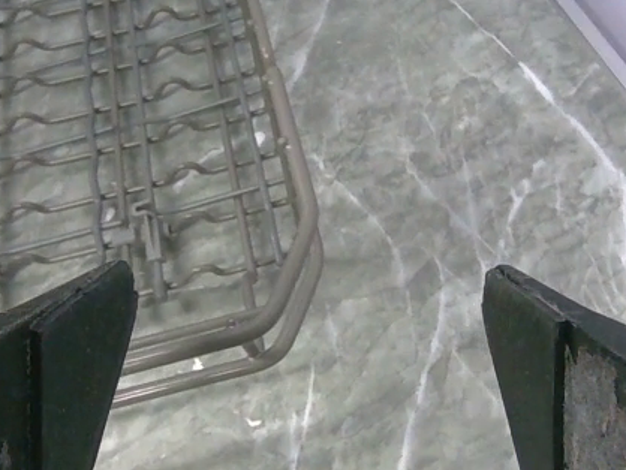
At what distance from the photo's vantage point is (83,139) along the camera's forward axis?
1.071ft

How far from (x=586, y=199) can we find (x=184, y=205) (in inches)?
7.99

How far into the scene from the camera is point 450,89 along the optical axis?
32.4cm

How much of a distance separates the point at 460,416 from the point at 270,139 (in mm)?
168

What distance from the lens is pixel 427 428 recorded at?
251 millimetres

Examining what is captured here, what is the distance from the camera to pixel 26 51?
35.7 centimetres

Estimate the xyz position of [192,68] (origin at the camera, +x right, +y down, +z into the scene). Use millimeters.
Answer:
(-71, -98, 343)

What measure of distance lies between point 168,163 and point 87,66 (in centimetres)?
8.6

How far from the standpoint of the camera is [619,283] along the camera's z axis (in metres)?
0.271

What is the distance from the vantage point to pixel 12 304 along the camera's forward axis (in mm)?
287

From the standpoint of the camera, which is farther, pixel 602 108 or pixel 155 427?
pixel 602 108

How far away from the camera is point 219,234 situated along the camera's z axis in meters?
0.296

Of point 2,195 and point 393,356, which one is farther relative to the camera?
point 2,195

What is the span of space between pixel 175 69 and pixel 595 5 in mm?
273

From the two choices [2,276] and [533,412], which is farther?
[2,276]

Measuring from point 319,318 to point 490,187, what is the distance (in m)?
0.109

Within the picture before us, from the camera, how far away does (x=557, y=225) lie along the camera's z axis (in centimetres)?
28.5

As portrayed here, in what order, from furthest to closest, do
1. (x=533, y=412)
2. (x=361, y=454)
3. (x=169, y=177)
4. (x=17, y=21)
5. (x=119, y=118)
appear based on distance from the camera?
1. (x=17, y=21)
2. (x=119, y=118)
3. (x=169, y=177)
4. (x=361, y=454)
5. (x=533, y=412)

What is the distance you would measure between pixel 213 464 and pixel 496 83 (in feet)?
0.797

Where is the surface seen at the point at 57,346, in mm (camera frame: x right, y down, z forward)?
(-45, 20, 106)

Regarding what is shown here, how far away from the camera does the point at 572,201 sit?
290 millimetres

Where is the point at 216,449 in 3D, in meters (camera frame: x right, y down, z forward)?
(-0.041, 0.090, 0.254)

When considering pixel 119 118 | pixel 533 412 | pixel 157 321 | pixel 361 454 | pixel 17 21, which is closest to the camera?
pixel 533 412
